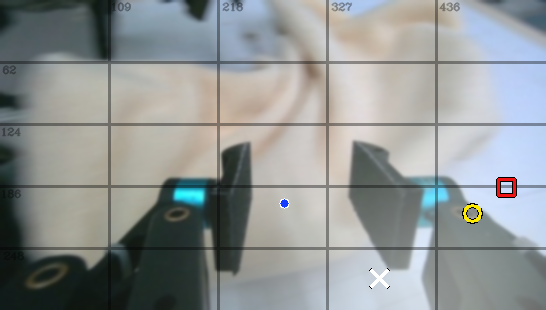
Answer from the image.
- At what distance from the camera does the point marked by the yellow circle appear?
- Approx. 3 inches
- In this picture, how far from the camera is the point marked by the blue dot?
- Approx. 8 inches
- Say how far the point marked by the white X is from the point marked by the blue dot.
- Approx. 3 inches
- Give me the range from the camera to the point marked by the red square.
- Approx. 8 inches
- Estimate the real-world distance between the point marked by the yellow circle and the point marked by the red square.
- Approx. 7 inches
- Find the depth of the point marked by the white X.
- Approx. 6 inches
